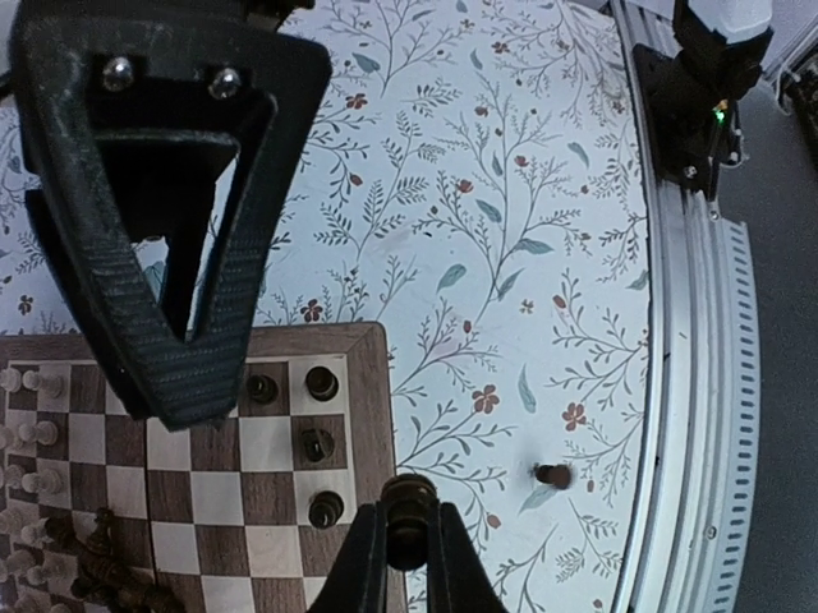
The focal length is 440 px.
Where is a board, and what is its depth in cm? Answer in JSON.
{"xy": [208, 501], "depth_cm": 20.6}
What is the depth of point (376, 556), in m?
0.070
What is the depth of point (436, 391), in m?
0.265
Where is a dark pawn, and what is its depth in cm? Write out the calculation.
Pixel: (322, 383)
Opposite edges: (309, 371), (334, 396)
Size in pixels = √((334 - 309)² + (396 - 371)²) = 35 px
Actual size ≈ 1.9 cm
Depth = focal length · actual size / size in pixels = 440 · 1.9 / 35 = 23.9 cm
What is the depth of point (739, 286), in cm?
31.4
